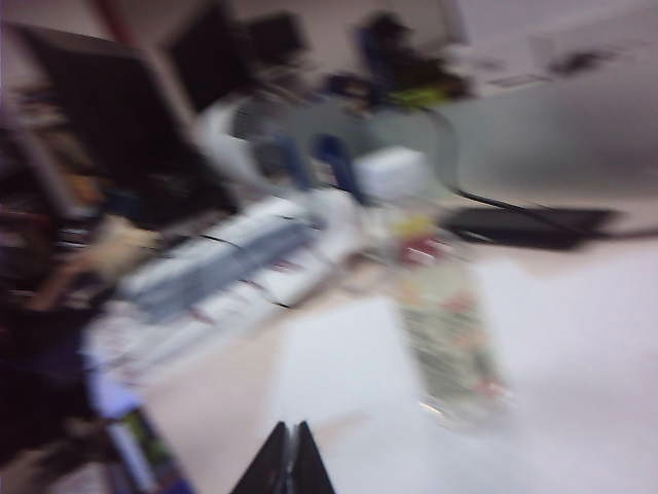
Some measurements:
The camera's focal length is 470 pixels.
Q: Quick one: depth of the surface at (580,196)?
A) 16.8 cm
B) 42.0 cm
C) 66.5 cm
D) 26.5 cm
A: C
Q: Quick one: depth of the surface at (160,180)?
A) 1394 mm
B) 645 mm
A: A
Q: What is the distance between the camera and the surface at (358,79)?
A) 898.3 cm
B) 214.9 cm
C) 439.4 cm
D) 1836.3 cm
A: C
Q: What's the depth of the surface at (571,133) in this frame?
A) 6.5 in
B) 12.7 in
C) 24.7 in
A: C
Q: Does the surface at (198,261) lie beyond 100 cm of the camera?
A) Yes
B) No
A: B
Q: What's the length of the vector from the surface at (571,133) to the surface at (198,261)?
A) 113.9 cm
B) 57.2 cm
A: B
